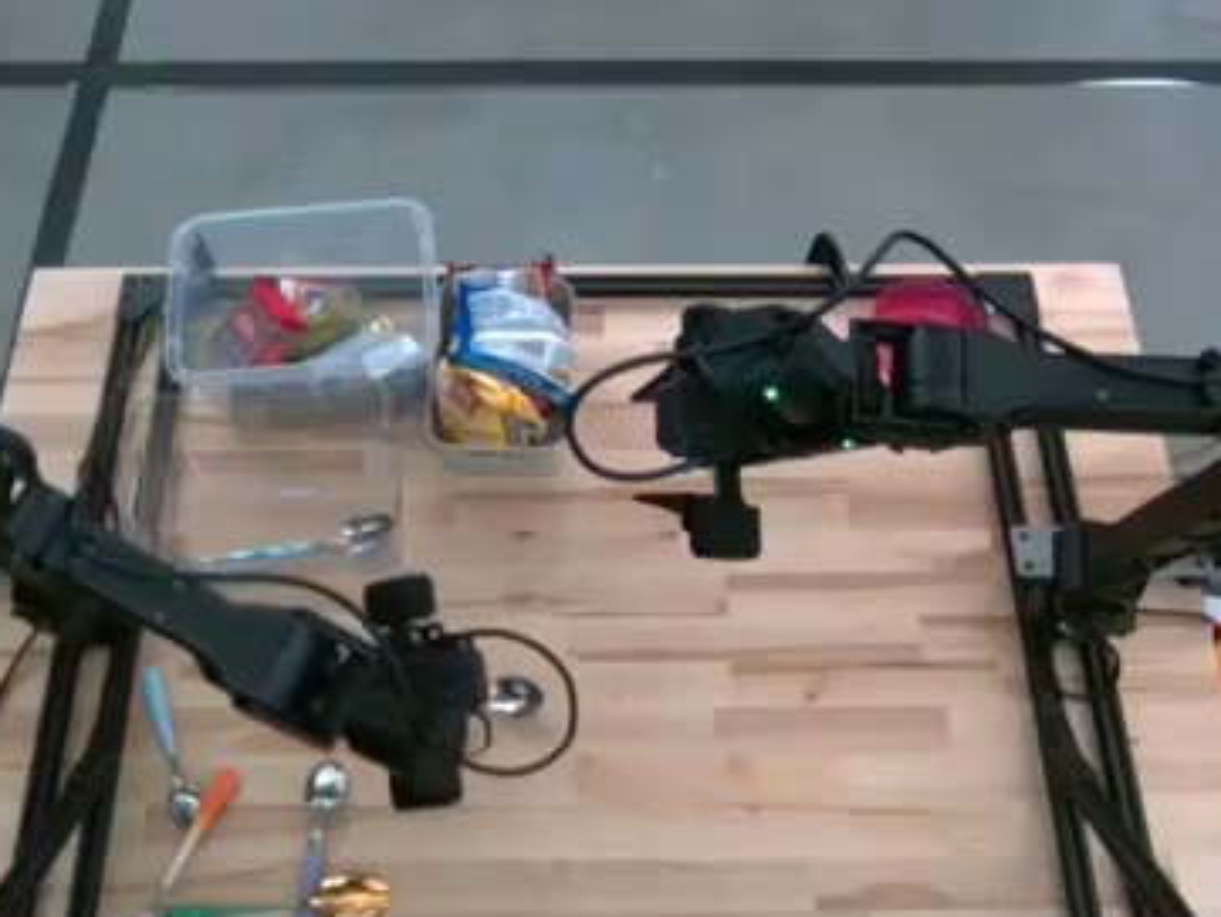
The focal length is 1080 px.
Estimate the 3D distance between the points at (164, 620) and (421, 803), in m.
0.276
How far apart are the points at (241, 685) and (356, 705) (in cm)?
8.2
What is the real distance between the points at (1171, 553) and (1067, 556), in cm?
9.5
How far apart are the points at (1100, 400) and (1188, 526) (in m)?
0.208
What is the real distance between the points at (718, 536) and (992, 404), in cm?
20.5
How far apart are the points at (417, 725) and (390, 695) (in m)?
0.038
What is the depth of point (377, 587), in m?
0.897
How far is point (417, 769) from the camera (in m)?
0.736
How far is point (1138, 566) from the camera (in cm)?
85.8
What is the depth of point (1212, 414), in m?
0.637
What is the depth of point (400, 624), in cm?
89.0
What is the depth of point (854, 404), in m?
0.669
